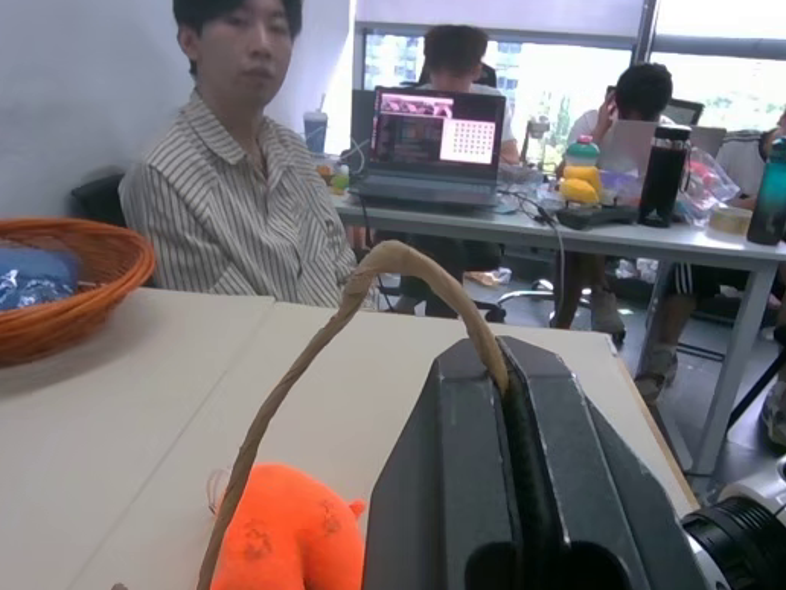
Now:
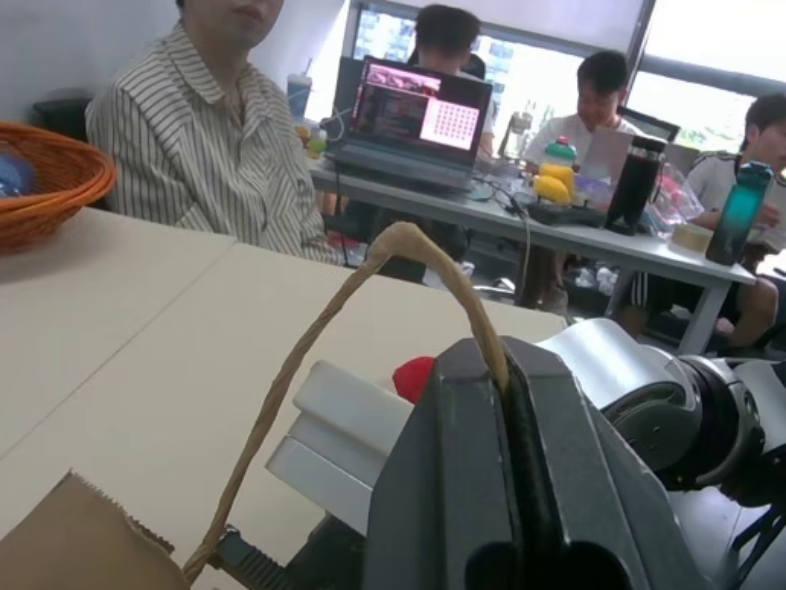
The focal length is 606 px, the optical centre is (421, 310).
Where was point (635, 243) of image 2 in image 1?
[672, 235]
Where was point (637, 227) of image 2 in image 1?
[671, 218]
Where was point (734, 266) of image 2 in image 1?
[779, 244]
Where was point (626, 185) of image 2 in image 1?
[655, 177]
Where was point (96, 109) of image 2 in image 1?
[128, 187]
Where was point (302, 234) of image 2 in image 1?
[337, 273]
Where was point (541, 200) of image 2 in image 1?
[569, 204]
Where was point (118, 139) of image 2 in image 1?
[151, 213]
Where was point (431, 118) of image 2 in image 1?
[449, 137]
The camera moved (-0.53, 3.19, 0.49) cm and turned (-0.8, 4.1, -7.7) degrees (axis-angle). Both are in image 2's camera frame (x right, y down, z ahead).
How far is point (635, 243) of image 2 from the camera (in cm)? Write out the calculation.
Match in image 1: (672, 235)
Lens distortion: small
With the camera's turn undone = (672, 235) rotated by (0.8, -4.1, 7.7) degrees = (631, 259)
Disparity in y = 259 - 243 = 16 px
Pixels from centre = 259 - 310 = -51 px
Depth = (focal length × move down - pixels from centre × move ahead) / disparity = (606 × 3.19 - (-51) × 0.49) / 16 = (1933.14 - (-24.99)) / 16 = 1958.13 / 16 = 122.4 cm
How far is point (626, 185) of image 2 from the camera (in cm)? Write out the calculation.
Match in image 1: (655, 177)
Lens distortion: small
With the camera's turn undone = (655, 177) rotated by (0.8, -4.1, 7.7) degrees = (623, 201)
Disparity in y = 201 - 185 = 16 px
Pixels from centre = 201 - 310 = -109 px
Depth = (focal length × move down - pixels from centre × move ahead) / disparity = (606 × 3.19 - (-109) × 0.49) / 16 = (1933.14 - (-53.41)) / 16 = 1986.55 / 16 = 124.2 cm
